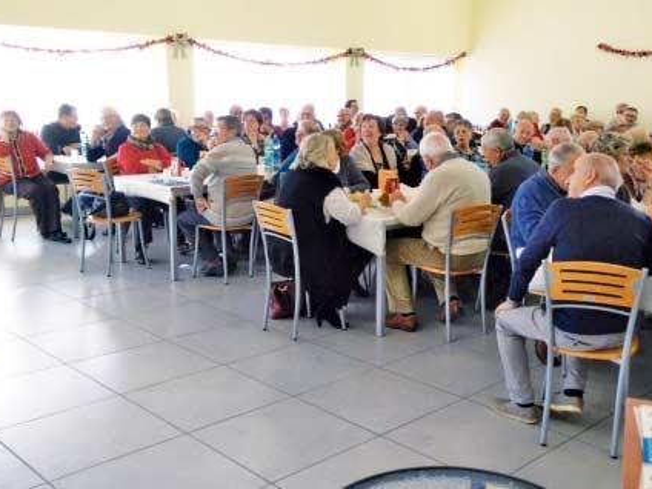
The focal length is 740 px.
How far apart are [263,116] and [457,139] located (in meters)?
3.15

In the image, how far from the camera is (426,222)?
159 inches

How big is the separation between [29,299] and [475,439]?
315cm

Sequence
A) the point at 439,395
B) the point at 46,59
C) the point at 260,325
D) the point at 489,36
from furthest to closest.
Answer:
1. the point at 489,36
2. the point at 46,59
3. the point at 260,325
4. the point at 439,395

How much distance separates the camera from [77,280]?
5.26 m

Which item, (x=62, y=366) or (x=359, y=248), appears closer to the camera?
(x=62, y=366)

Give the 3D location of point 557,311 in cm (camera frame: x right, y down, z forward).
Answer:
(87, 25, 273)

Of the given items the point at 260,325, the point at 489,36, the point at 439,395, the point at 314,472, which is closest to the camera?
the point at 314,472

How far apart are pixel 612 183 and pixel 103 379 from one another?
2.39m

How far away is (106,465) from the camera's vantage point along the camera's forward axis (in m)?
2.69

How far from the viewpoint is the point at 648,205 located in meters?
3.88

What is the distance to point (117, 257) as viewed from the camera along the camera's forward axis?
599 cm

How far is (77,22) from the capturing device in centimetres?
821

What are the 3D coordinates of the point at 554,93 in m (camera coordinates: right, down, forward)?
(3.50, -2.32, 11.11)

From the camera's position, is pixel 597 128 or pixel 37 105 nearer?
pixel 597 128

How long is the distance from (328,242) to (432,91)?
8968 millimetres

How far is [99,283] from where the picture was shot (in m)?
5.18

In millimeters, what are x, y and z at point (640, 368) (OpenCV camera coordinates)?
(1571, 620, 3598)

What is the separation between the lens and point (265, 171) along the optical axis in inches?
234

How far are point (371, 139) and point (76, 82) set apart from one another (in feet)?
14.2

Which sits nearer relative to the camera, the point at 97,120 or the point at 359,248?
the point at 359,248

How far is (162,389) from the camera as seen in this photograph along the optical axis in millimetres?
3355

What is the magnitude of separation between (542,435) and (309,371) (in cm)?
119
